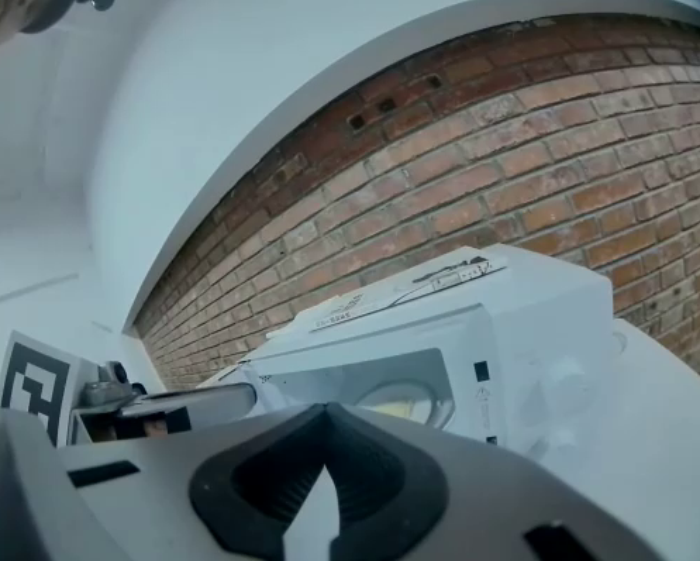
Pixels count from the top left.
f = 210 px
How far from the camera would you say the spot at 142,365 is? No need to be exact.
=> 1366mm
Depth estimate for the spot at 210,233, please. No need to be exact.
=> 697mm
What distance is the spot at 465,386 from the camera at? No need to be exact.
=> 176mm
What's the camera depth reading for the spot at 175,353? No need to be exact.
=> 1097mm
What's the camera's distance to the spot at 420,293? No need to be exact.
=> 227mm
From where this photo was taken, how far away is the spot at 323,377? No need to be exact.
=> 469mm
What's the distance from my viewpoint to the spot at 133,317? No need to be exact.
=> 1156mm
